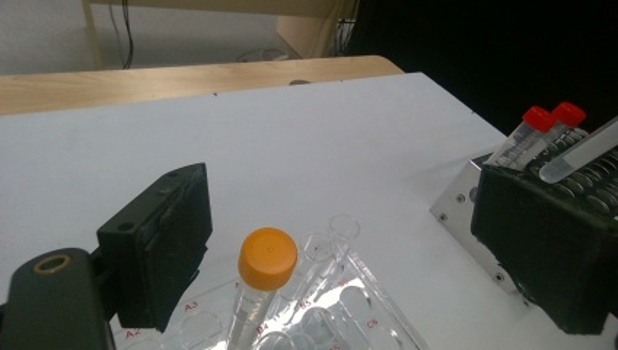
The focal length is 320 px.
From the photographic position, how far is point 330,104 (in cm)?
43.2

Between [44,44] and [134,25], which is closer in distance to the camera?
[44,44]

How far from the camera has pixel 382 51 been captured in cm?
140.4

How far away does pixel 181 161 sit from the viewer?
0.296m

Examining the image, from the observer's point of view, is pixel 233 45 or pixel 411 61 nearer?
pixel 411 61

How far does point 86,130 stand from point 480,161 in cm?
36.4

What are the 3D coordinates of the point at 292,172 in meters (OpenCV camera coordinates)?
(-0.017, -0.003, 0.322)

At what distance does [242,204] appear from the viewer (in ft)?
0.914

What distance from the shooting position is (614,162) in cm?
34.9

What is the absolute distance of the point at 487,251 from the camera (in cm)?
28.6

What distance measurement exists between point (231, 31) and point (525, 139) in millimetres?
2238

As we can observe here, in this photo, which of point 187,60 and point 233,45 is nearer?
point 187,60

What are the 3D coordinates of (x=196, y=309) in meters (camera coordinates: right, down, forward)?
(-0.074, 0.089, 0.207)

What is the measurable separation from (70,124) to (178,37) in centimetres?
189.9

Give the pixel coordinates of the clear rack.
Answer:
(368,309)

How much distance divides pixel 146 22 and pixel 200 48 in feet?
1.358

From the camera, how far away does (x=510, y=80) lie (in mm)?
963

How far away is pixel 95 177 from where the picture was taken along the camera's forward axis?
0.261 m
